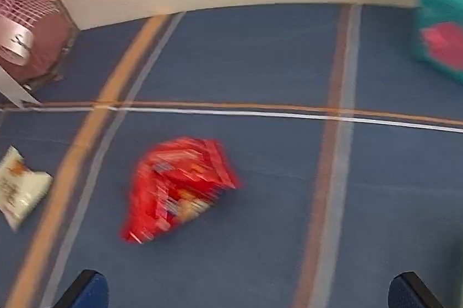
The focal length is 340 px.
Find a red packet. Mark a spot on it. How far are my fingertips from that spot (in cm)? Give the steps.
Where the fingertips would meet: pixel (248, 266), depth ~ 12.9 cm
Red packet: pixel (179, 176), depth ~ 19.8 cm
Forward = object depth - fingertip depth = 19.8 - 12.9 = 6.9 cm
Right of the fingertips ~ -4.0 cm
Down from the fingertips ~ -3.5 cm
Straight-line distance = sqrt(forward**2 + right**2 + down**2) = sqrt(6.9**2 + (-4.0)**2 + (-3.5)**2) = 8.7 cm
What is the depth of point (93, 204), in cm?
25.8
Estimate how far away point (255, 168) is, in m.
0.237
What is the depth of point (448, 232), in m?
0.181
